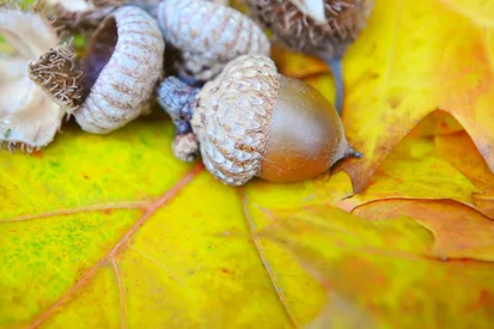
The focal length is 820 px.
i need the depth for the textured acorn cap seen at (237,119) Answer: 0.108 m
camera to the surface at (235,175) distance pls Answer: 0.110 m
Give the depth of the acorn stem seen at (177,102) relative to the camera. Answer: 0.115 m
